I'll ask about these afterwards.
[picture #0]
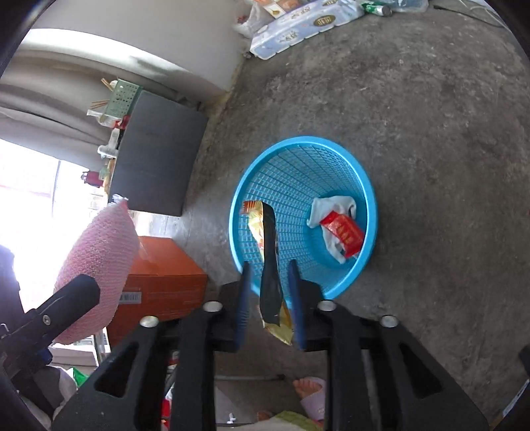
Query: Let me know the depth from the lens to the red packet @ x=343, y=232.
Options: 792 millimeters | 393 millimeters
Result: 393 millimeters
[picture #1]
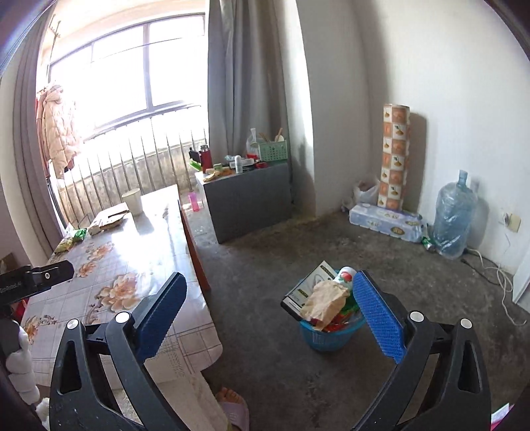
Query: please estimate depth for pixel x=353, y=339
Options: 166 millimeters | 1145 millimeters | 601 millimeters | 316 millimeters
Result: 601 millimeters
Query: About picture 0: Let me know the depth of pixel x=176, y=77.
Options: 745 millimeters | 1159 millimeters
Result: 745 millimeters
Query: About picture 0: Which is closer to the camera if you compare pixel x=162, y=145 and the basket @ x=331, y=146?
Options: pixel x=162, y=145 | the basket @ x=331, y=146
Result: the basket @ x=331, y=146
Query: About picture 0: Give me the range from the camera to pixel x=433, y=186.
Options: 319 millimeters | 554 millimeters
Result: 319 millimeters
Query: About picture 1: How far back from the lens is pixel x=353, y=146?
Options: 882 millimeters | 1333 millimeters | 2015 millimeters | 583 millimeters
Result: 1333 millimeters
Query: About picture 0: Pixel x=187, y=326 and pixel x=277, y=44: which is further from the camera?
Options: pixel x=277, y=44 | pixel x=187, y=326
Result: pixel x=277, y=44
